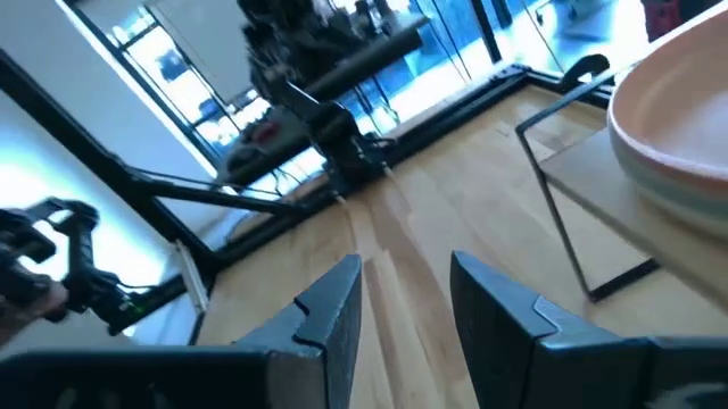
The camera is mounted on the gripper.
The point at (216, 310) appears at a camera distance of 66 cm.
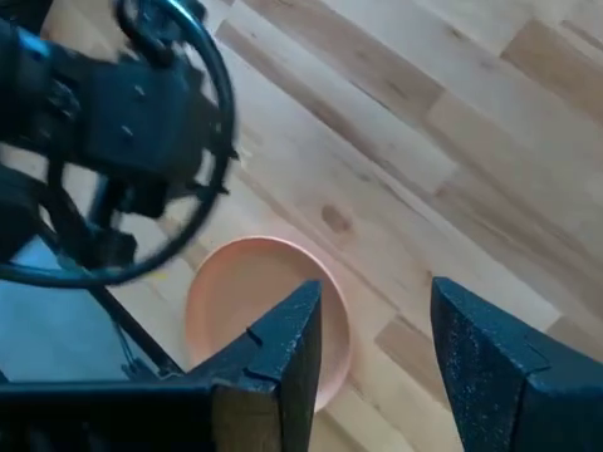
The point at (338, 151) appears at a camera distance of 39 cm.
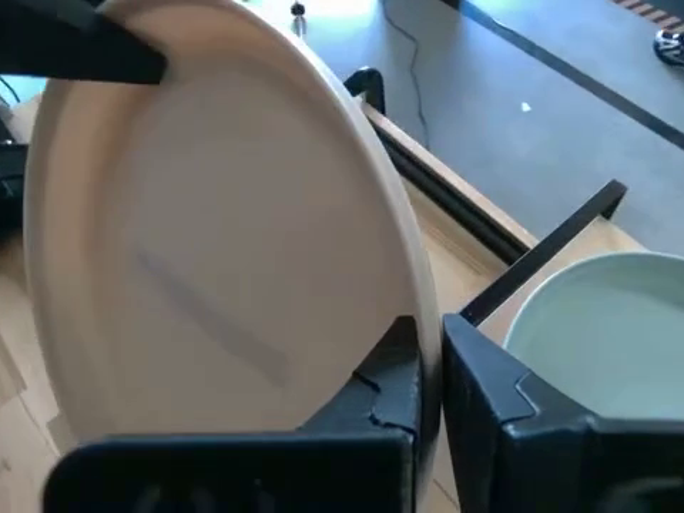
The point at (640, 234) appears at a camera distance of 141 cm.
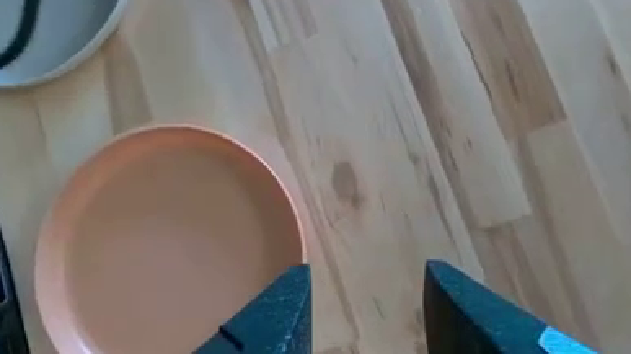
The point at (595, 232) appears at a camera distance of 34 cm.
